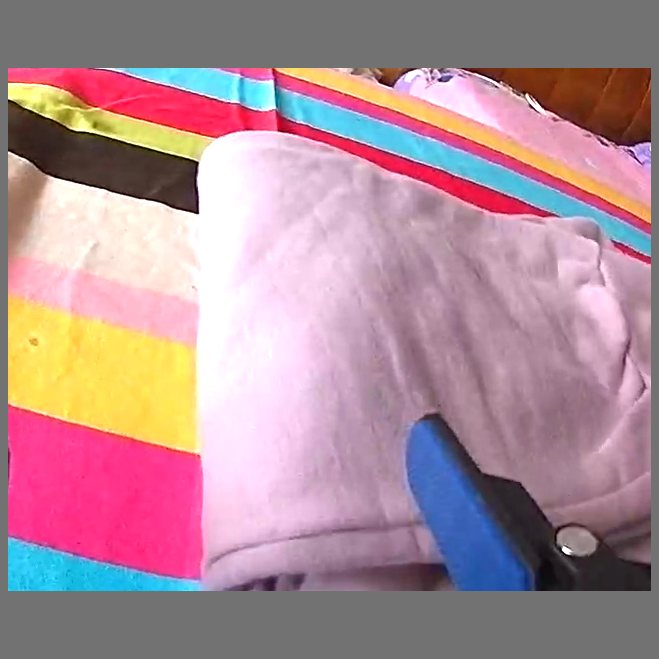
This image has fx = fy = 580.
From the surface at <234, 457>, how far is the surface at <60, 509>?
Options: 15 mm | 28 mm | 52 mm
52 mm
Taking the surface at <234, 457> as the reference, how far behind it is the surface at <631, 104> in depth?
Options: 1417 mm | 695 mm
1417 mm
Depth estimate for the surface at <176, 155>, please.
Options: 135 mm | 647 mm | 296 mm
296 mm
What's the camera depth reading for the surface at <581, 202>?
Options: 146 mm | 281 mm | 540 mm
540 mm
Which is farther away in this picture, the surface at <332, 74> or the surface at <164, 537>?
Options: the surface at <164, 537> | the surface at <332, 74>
the surface at <332, 74>
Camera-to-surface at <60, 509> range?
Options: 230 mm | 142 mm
142 mm
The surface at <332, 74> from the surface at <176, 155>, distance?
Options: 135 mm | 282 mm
282 mm
